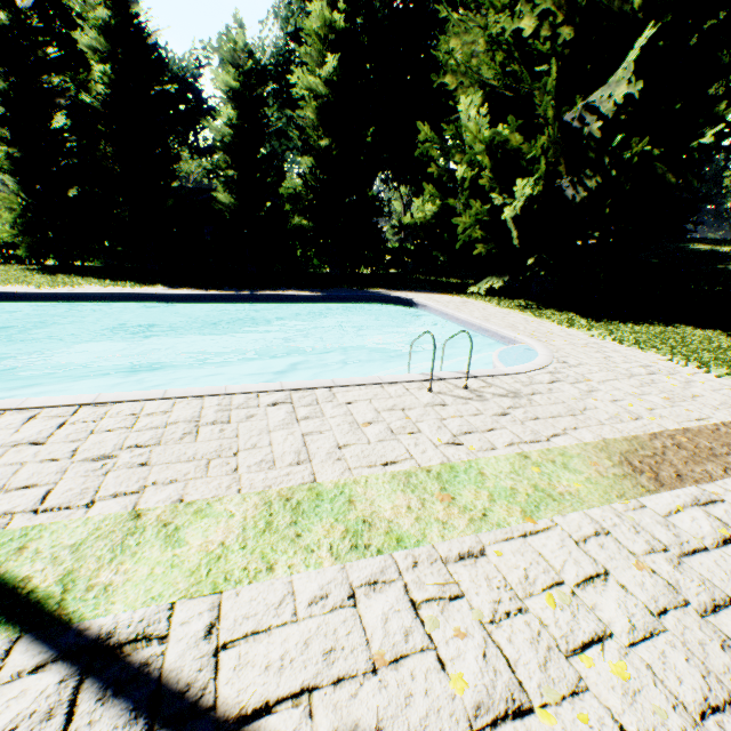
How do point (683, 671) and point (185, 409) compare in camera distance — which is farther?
point (185, 409)

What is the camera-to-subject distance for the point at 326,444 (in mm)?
4293

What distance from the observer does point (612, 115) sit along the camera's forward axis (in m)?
13.7

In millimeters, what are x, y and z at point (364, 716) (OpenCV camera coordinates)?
(-3, 1793, 1866)

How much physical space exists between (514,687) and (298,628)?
4.18 feet

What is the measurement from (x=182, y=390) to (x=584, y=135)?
1525 cm

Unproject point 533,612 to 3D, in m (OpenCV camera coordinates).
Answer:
(1.13, 1.66, 2.45)

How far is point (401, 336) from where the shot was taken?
640 inches

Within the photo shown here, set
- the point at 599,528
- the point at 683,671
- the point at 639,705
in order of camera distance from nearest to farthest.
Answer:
the point at 639,705 < the point at 683,671 < the point at 599,528

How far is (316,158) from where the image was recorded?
20438 millimetres

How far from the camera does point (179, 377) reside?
1241 centimetres

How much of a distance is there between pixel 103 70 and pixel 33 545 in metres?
21.2

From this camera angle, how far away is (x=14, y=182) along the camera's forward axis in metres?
17.2

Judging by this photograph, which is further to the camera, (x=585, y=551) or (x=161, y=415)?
(x=161, y=415)

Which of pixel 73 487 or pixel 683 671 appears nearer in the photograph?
pixel 683 671

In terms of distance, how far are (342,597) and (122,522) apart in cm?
194

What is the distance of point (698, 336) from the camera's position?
11.0m

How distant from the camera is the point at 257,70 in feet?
63.5

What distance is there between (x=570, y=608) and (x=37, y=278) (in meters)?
21.0

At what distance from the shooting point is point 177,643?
2.15m

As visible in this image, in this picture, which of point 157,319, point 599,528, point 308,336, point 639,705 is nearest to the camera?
point 639,705

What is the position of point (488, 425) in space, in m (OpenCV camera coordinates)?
(1.67, 0.82, 4.98)

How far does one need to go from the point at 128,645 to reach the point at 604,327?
1317cm
